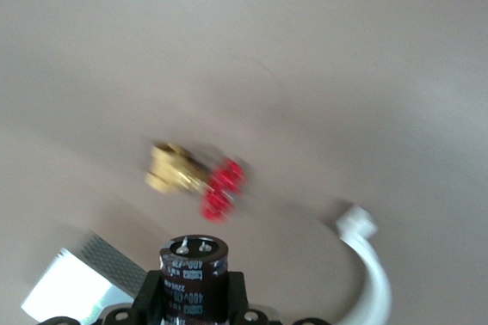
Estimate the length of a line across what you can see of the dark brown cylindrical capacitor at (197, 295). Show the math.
Actual size ≈ 2.6 cm
Edges: (164, 295), (226, 295)
Size in the image = 226 - 164 = 62 px
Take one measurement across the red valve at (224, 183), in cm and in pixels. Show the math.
Actual size ≈ 4.8 cm
Edges: (211, 220), (233, 161)
Size in the image = √((233 - 211)² + (220 - 161)²) = 63 px
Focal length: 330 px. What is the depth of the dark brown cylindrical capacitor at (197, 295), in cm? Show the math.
Distance from the camera = focal length · actual size / size in the image = 330 · 2.6 / 62 = 13.8 cm
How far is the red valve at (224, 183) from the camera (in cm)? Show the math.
Distance from the camera = focal length · actual size / size in the image = 330 · 4.8 / 63 = 25.1 cm
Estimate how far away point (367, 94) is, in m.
0.249
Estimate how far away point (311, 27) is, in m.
0.238
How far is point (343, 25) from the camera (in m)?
0.235
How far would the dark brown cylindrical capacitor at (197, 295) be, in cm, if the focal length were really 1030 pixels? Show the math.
Distance from the camera = focal length · actual size / size in the image = 1030 · 2.6 / 62 = 43.2 cm
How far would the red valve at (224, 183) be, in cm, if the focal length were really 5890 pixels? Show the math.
Distance from the camera = focal length · actual size / size in the image = 5890 · 4.8 / 63 = 448.8 cm
